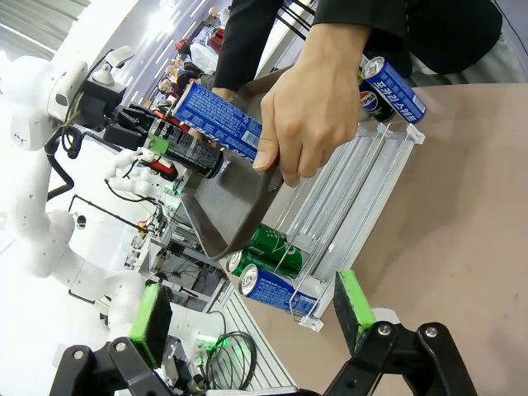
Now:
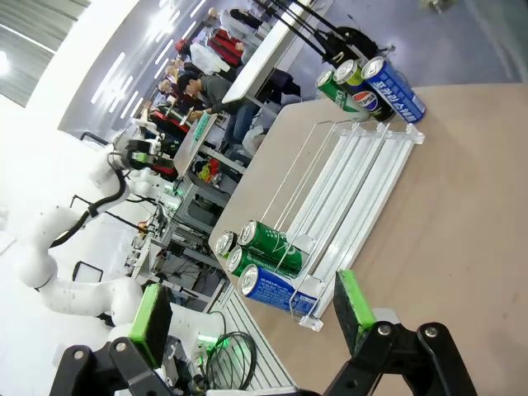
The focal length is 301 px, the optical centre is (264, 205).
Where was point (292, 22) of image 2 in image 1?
[292, 22]
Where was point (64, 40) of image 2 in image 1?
[65, 39]
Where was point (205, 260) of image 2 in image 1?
[205, 259]
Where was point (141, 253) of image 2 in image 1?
[141, 253]
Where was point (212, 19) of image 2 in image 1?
[212, 18]
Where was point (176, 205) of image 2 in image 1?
[175, 205]
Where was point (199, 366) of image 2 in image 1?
[199, 366]
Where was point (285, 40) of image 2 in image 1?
[285, 39]
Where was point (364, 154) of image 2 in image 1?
[364, 154]
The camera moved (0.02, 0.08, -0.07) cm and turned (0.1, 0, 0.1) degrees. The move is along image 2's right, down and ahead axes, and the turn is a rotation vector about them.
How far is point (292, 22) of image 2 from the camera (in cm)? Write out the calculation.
Same point in image 1: (292, 22)
Lens distortion: too large to triangulate
Depth: about 157.6 cm
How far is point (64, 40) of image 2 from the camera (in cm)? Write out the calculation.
Same point in image 1: (65, 39)
Lens distortion: too large to triangulate
Depth: about 295.8 cm
